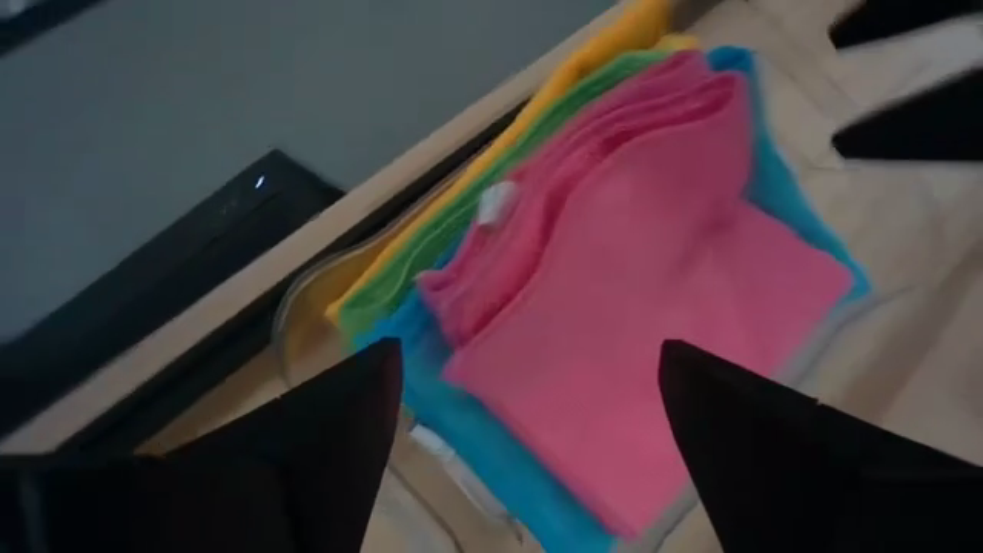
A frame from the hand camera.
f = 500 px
**Question:** Could you estimate how far the small white tag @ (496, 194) is from the gripper's fingertips in each direction? Please give signed x, y, z in cm, where the axes are x right, y down, z forward.
**Answer:** (-1.0, -5.0, 6.6)

